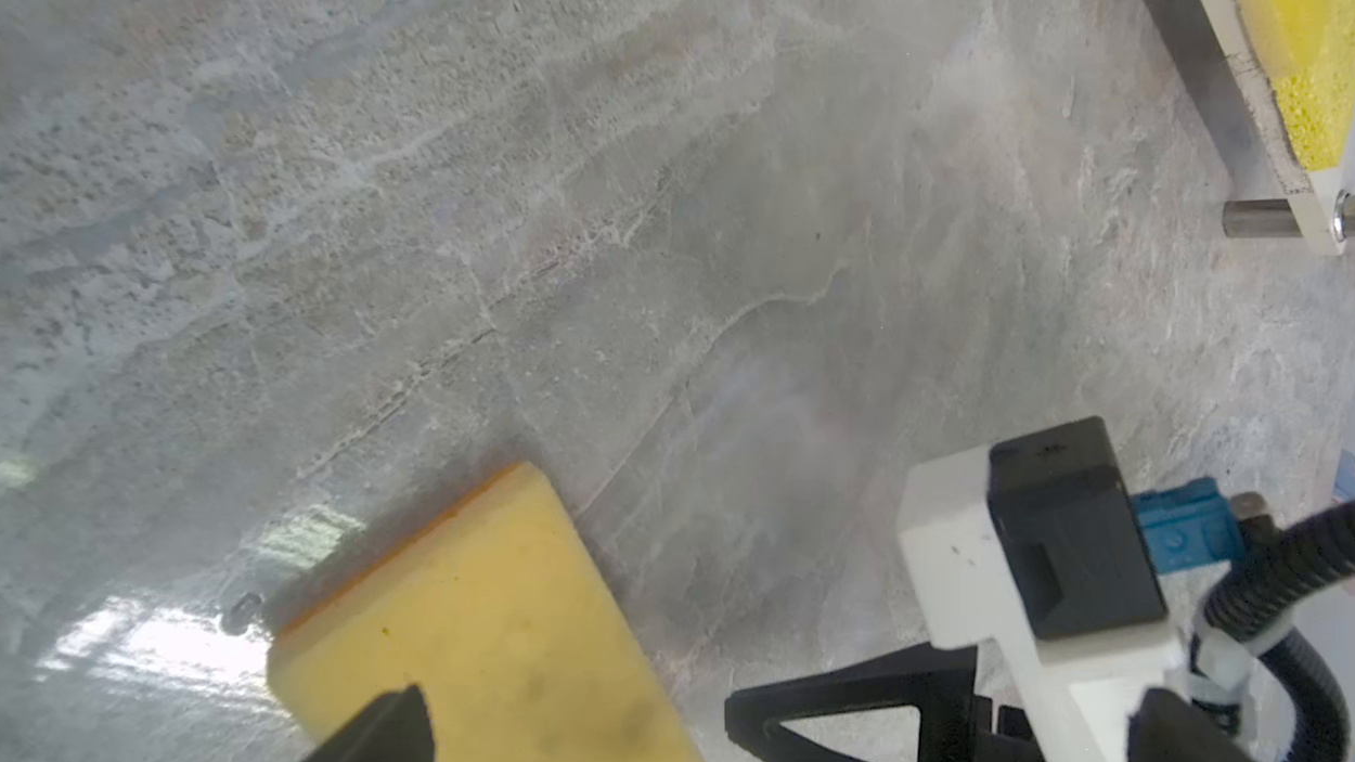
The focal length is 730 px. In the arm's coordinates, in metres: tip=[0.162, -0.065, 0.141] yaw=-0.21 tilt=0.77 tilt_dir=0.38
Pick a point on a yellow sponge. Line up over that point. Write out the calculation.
Yellow sponge: pixel (486, 617)
Going straight down, the gripper lands at: (477, 500)
Gap right in the picture ≈ 0.000 m
Gap up in the picture ≈ -0.028 m
Picture right, in the arm's axes = (cos(yaw), sin(yaw)) = (cos(-0.21), sin(-0.21)) = (0.978, -0.208)
Picture up, in the arm's axes = (-sin(yaw), cos(yaw)) = (0.208, 0.978)
Move = gap right × picture right + gap up × picture up = 0.000 × (0.978, -0.208) + (-0.028) × (0.208, 0.978) = (-0.006, -0.027) m
Target = tip + move = (0.162, -0.065) + (-0.006, -0.027) = (0.156, -0.092) m
Length of the move = √((-0.006)² + (-0.027)²) = 0.028 m
Lined up to begin with (within 0.02 m)? 0.028 ≥ 0.02, so no
